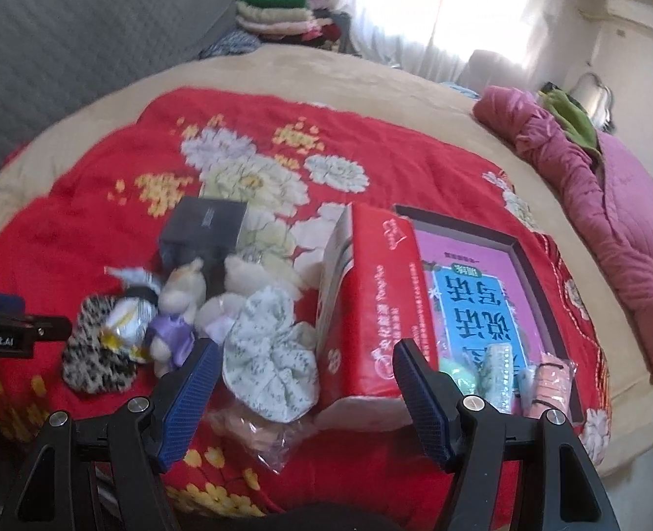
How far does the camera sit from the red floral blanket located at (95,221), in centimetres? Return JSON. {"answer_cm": 29.0}
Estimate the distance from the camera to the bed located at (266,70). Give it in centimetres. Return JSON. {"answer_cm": 90.9}
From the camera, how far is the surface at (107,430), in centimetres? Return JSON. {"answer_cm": 5.7}
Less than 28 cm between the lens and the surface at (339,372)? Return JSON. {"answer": true}
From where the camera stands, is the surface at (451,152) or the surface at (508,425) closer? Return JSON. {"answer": "surface at (508,425)"}
